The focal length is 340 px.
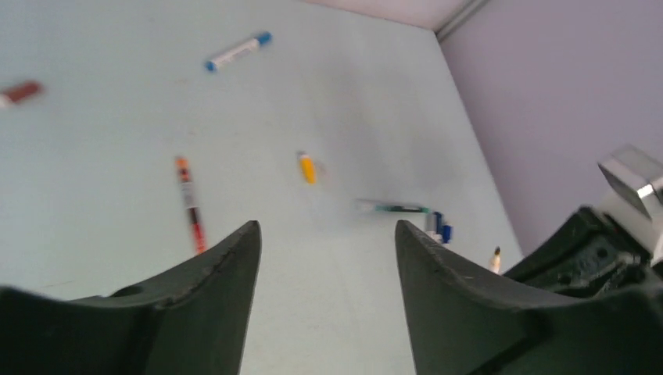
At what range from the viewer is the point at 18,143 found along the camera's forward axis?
313mm

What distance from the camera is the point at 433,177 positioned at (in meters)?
0.609

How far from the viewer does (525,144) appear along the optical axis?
691mm

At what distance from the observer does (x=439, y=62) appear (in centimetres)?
75.0

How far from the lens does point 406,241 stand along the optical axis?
130 millimetres

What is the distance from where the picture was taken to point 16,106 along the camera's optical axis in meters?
0.322

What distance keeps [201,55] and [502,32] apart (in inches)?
23.85

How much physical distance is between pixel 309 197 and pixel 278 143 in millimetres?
86

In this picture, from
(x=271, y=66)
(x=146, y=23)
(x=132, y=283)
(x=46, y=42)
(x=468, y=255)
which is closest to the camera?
(x=132, y=283)

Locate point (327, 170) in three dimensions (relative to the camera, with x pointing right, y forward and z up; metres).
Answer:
(-0.009, 0.491, 0.026)

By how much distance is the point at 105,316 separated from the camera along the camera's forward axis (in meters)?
0.049

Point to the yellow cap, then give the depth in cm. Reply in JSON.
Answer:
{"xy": [309, 167], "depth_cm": 46.4}

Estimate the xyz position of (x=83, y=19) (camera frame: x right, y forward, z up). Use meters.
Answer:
(-0.287, 0.381, 0.194)

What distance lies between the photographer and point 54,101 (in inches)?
13.37

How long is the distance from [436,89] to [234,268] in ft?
2.265

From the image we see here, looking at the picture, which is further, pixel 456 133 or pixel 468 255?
pixel 456 133

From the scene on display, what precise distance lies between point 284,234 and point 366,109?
272mm

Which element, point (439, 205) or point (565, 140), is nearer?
point (439, 205)

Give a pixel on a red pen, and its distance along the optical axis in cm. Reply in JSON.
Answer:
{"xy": [189, 205], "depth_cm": 37.2}

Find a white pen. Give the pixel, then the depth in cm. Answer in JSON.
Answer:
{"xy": [236, 52], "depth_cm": 46.9}
